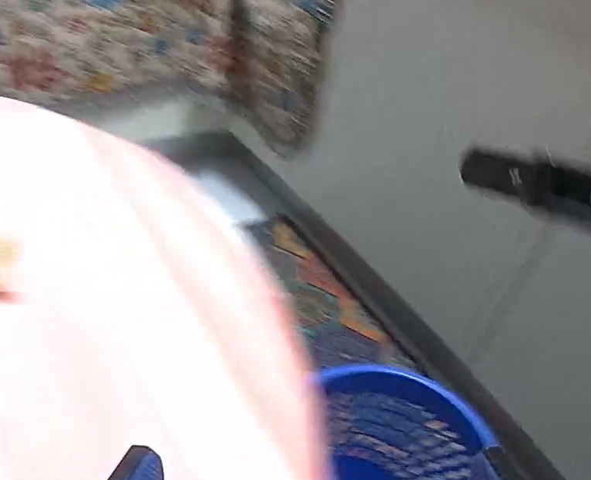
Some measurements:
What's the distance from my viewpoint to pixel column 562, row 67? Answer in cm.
50.4 cm

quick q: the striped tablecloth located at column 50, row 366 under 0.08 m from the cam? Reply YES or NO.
NO

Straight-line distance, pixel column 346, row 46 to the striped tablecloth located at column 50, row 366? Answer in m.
0.783 m

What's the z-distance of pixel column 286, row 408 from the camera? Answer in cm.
19.3 cm

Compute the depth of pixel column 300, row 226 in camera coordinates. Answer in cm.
110.4 cm

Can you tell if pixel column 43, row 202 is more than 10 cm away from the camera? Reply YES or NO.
YES

